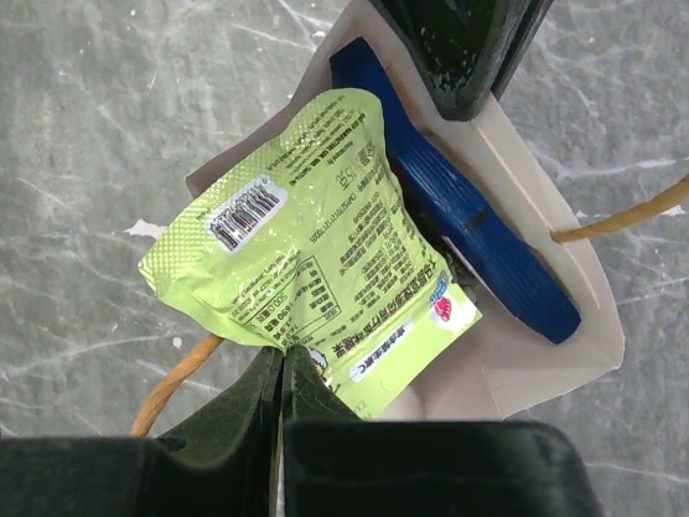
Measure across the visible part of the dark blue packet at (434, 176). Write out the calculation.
Physical span: about 13.7 cm
Edge pixels: (336, 54), (564, 340)
Span in pixels = sqrt((564 - 336)^2 + (340 - 54)^2) = 366 px
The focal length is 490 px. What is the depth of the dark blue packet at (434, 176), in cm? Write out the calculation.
Depth = focal length * physical span / span in pixels = 490 * 13.7 / 366 = 18.3 cm
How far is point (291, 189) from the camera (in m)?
0.14
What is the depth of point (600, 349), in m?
0.17
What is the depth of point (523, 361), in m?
0.19
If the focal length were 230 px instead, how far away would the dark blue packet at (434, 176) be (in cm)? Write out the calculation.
Depth = focal length * physical span / span in pixels = 230 * 13.7 / 366 = 8.6 cm
